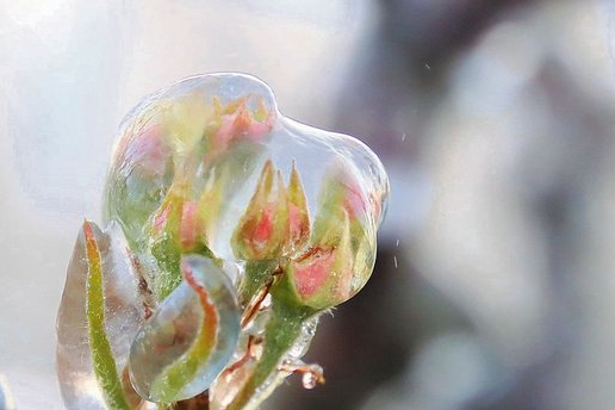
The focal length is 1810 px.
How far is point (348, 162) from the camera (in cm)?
14.0
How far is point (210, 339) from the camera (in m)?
0.133
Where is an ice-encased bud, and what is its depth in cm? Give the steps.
Location: (244, 187)
Opposite edges: (117, 147), (376, 230)
Apparent size = sqrt((376 - 117)^2 + (230 - 147)^2) = 272 px
Physical size ≈ 2.1 cm
Depth = focal length * physical size / apparent size = 1810 * 2.1 / 272 = 14.0 cm
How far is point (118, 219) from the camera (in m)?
0.141
